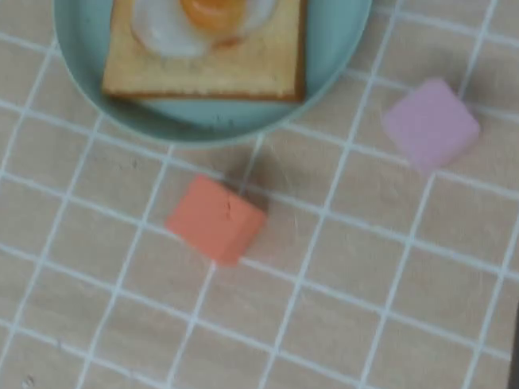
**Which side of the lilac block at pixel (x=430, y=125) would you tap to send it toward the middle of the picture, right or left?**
right

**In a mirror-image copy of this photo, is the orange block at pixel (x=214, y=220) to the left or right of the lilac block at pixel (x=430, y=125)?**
right

